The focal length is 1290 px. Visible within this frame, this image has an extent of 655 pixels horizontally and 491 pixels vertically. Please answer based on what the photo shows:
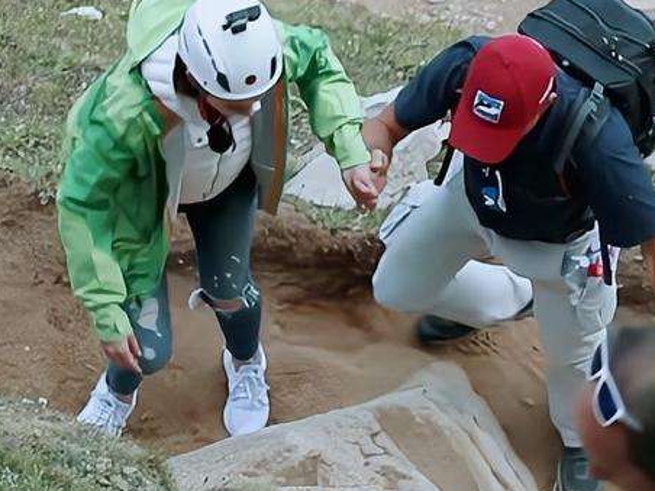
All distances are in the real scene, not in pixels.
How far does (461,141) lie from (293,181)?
246cm

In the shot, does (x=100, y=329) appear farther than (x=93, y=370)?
No

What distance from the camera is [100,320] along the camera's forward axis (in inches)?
164

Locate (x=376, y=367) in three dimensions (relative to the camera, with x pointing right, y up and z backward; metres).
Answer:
(0.22, -0.56, -5.99)

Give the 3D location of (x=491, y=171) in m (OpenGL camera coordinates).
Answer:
(0.55, 0.25, -4.35)

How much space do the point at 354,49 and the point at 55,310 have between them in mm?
2923

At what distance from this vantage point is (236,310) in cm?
506

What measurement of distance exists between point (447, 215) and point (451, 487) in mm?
1044

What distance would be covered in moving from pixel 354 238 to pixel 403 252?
1189 millimetres

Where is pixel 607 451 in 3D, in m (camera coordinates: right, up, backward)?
(0.52, -0.38, -2.37)

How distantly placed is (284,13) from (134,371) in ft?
16.8

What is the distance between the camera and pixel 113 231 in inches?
170

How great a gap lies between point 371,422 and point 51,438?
1.45 m

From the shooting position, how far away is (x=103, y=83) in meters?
4.10

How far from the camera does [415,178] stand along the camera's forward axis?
6612 millimetres

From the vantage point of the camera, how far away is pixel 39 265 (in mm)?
5993

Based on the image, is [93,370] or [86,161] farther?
[93,370]

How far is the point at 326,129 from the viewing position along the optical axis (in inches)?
172

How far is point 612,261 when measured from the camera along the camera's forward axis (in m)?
4.61

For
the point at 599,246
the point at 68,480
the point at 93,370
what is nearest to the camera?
the point at 68,480

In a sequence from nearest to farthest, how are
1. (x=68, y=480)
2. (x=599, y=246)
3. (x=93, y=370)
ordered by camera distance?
(x=68, y=480), (x=599, y=246), (x=93, y=370)

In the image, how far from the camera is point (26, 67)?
7173 millimetres
